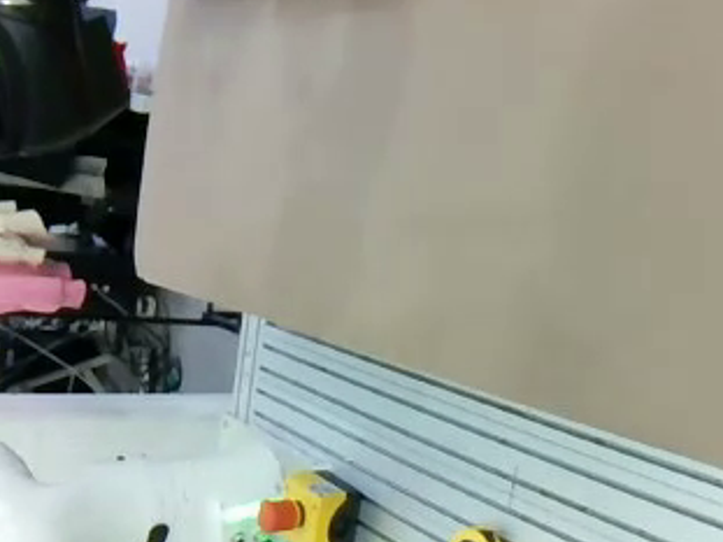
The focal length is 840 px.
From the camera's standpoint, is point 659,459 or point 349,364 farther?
point 349,364

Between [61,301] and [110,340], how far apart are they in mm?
1728

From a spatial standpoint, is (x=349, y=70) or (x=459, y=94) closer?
(x=459, y=94)

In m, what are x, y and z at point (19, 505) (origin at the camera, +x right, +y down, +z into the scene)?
(-0.363, 0.236, 0.815)

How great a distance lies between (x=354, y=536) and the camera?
91.6 cm

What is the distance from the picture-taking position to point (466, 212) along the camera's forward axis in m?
0.613

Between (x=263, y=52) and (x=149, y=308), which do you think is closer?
(x=263, y=52)

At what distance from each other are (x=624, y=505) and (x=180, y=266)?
58.6 cm

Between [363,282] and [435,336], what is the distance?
10.0 centimetres

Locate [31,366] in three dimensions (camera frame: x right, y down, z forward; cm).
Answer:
(-143.6, 38.5, 346.9)

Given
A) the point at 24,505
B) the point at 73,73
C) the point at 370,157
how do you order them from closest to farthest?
the point at 73,73 → the point at 370,157 → the point at 24,505

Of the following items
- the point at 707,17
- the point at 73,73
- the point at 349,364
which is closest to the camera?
the point at 707,17

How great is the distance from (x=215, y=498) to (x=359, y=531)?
0.581ft

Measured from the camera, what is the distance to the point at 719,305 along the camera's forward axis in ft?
1.448

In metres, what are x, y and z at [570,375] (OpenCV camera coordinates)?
(0.133, 0.066, 0.525)

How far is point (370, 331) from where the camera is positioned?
2.269 ft

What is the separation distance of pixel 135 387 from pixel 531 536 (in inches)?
115.32

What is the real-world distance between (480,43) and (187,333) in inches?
106.29

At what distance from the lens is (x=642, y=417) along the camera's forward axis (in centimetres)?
47.7

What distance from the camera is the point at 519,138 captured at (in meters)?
0.576

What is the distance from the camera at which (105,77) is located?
572 millimetres

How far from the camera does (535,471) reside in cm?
71.4

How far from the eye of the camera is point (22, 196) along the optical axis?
185.0 centimetres
